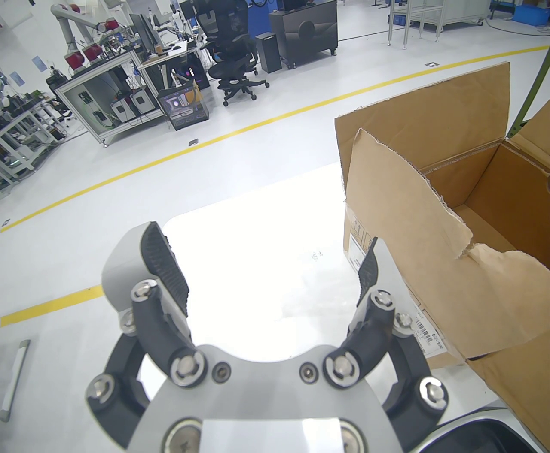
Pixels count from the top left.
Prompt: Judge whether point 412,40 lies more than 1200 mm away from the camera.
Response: yes

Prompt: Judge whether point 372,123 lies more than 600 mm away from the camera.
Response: no

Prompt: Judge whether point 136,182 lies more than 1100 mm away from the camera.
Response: yes

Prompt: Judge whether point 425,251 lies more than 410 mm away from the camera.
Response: no

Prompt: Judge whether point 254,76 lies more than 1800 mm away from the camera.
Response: yes

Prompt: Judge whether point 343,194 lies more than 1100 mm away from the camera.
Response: no

